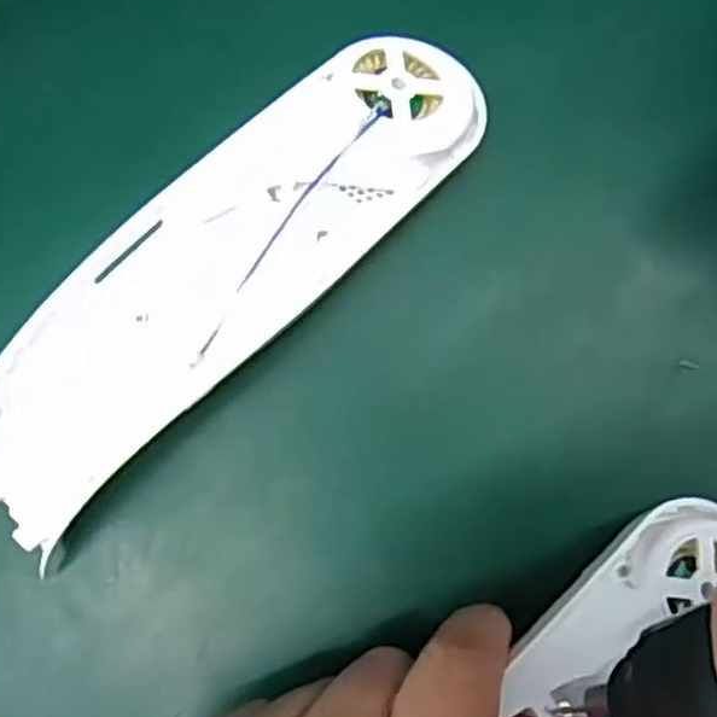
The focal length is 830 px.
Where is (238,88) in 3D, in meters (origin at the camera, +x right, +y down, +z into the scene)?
(-0.043, -0.097, 0.295)

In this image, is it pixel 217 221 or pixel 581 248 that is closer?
pixel 217 221

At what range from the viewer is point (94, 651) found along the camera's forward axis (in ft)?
0.831

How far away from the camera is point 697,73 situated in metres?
0.278

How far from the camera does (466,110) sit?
24.8 centimetres

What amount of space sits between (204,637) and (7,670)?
6.1 cm

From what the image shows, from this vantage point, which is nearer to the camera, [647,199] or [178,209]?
[178,209]

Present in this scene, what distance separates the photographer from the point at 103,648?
0.253 meters

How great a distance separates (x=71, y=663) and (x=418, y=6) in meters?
0.246

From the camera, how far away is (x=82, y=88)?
0.966ft

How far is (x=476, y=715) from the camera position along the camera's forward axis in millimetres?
194

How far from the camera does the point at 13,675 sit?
0.254 meters

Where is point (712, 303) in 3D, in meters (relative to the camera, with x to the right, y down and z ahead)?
(0.114, -0.018, 0.267)

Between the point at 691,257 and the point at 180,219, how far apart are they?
0.538ft

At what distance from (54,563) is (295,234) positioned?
0.410 feet

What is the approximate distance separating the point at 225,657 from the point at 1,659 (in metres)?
0.068

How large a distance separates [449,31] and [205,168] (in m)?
0.111

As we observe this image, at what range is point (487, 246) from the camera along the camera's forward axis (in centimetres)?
26.8

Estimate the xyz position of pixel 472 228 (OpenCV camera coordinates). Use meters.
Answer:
(0.037, -0.042, 0.268)

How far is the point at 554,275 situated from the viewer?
0.267 m

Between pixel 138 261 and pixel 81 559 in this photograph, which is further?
pixel 81 559
